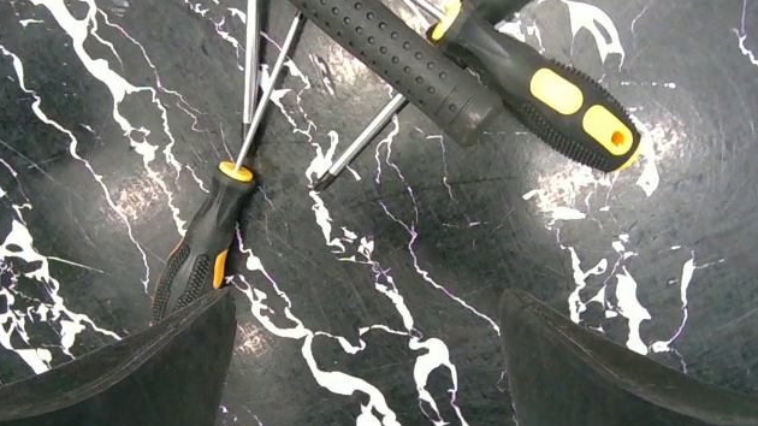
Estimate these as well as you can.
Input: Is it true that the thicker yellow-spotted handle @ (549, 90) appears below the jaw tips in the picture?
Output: no
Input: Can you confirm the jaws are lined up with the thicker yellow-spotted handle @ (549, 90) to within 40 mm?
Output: no
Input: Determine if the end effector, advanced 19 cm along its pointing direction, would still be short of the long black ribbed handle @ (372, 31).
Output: no
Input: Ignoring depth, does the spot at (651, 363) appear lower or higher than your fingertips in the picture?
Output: lower
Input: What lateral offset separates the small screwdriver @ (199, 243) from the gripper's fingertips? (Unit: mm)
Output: left 70 mm
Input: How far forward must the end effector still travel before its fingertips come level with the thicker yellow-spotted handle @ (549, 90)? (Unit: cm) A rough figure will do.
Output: about 7 cm
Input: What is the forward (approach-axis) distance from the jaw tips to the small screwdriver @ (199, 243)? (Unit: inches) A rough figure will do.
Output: about 2 in
